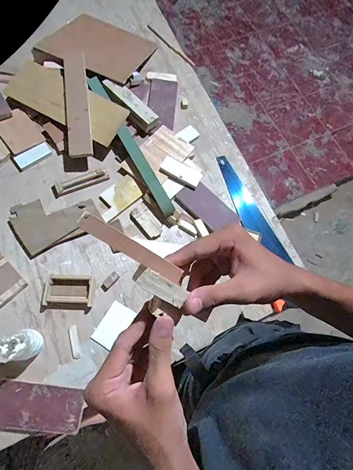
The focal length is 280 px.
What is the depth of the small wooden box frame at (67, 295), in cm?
70.1
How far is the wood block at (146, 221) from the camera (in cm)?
80.0
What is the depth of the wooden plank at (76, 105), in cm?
82.4
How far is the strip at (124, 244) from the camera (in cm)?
24.7
